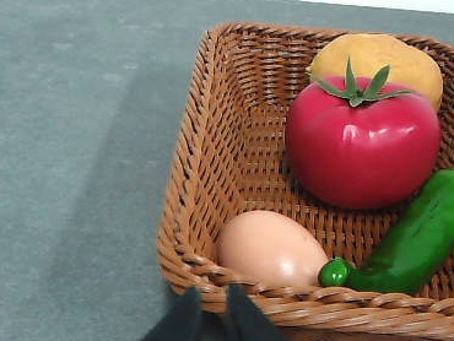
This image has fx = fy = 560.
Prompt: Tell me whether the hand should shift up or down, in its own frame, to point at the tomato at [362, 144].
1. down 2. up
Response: 1.

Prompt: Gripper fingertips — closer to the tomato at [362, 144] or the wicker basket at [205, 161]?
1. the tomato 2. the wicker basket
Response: 2.

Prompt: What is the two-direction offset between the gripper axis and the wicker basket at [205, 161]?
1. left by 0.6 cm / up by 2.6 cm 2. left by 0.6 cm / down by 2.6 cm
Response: 2.

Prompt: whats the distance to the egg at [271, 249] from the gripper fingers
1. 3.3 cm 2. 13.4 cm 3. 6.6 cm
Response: 2.

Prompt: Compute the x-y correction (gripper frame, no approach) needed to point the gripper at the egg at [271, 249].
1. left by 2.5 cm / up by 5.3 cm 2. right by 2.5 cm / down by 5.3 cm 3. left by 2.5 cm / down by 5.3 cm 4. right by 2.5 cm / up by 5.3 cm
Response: 2.

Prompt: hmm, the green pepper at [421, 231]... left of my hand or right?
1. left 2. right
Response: 2.

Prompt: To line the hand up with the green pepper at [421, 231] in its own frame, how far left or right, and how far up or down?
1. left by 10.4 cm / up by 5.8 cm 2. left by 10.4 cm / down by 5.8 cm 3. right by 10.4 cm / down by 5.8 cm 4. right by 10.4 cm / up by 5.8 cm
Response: 3.

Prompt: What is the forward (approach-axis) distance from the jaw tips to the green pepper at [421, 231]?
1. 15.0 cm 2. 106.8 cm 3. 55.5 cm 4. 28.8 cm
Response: 1.

